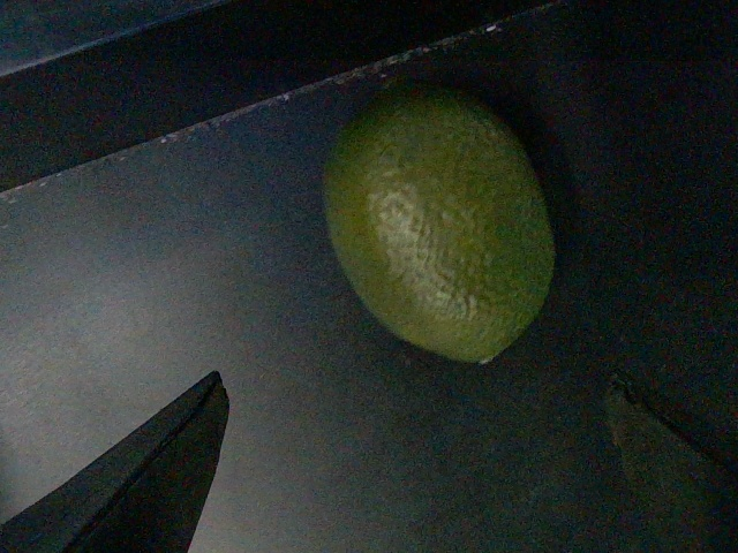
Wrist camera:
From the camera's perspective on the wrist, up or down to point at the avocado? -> up
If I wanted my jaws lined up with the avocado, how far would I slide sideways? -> 0.4 in to the right
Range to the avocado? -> 4.5 in
